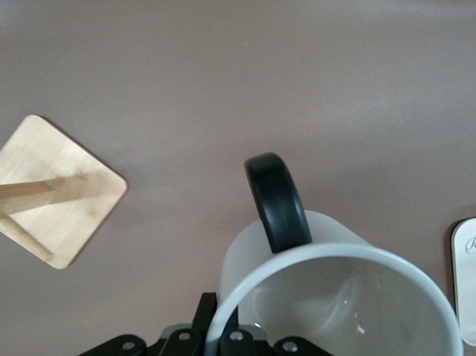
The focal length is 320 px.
Edge to edge, how wide is the black handle seen at (x=275, y=193)?
Roughly 1.6 cm.

Report the depth value at the black handle seen at (x=275, y=193).
Roughly 12.1 cm.

Let me know the depth of the cup seen at (x=303, y=277).
Roughly 20.1 cm.

